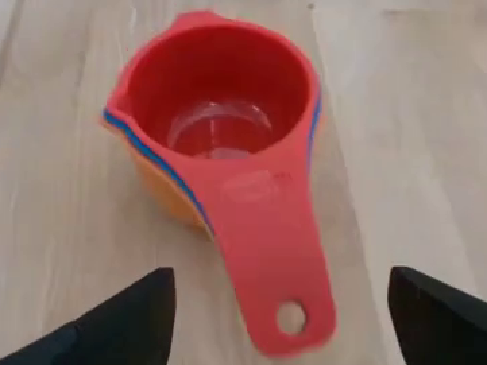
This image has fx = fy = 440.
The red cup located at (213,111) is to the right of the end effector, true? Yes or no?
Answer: No.
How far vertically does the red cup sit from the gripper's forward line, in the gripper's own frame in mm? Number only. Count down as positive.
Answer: -26
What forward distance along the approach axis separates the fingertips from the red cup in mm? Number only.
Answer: 118
